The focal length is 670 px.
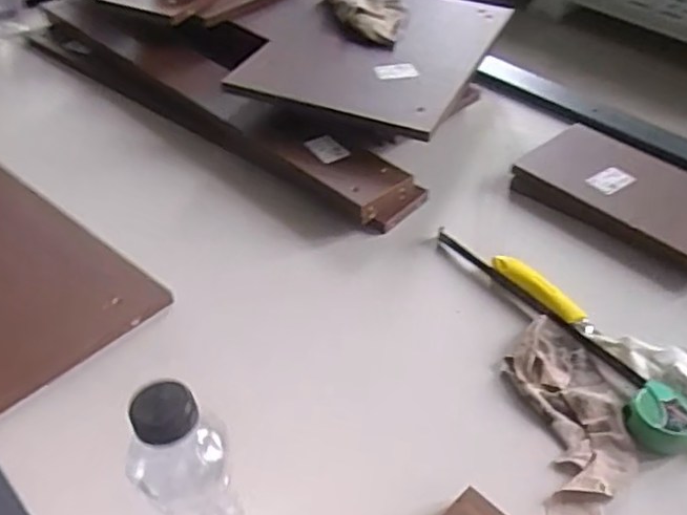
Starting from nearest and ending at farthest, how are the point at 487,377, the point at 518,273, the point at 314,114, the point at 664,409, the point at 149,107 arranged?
the point at 664,409, the point at 487,377, the point at 518,273, the point at 314,114, the point at 149,107

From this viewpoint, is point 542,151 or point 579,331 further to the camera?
point 542,151

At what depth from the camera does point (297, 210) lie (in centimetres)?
96.5

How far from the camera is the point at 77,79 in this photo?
1270 mm

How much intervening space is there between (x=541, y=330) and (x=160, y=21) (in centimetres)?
85.1

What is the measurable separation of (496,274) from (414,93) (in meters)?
0.332

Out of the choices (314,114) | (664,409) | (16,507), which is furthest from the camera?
(314,114)

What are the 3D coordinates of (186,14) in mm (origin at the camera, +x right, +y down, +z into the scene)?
(-263, -409, 1164)

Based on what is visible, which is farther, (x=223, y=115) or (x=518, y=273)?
(x=223, y=115)

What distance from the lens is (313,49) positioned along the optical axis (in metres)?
1.088

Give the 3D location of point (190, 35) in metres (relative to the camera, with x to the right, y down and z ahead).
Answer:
(-0.272, -0.398, 1.236)

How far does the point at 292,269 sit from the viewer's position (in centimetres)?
87.1

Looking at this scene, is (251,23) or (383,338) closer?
(383,338)

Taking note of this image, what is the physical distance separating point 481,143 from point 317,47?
0.993 ft

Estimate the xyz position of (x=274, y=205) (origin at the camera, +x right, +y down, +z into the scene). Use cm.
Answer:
(-9.8, -7.5, 97.5)

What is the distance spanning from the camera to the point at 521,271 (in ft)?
2.677

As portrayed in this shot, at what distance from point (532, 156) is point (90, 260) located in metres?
0.637

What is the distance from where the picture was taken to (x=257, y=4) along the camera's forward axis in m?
1.269

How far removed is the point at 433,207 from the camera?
0.968m

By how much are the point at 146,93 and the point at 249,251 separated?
1.400ft

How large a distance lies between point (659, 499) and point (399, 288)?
14.44 inches

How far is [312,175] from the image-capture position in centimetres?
91.7

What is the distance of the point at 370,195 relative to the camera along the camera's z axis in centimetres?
89.0
